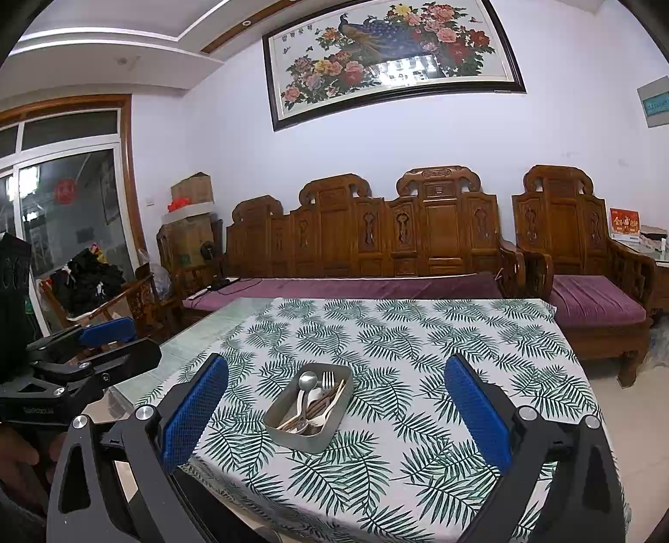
real distance the spot at pixel <240, 238> to the spot at pixel <553, 257> ... 231 centimetres
more remote of the spot at pixel <323, 75> and the spot at pixel <553, 257> ... the spot at pixel <323, 75>
the spot at pixel <213, 194> camera range ... 229 centimetres
the spot at pixel <240, 238> camera depth ... 216 centimetres
the spot at pixel <184, 252> depth from viewpoint ... 196 centimetres
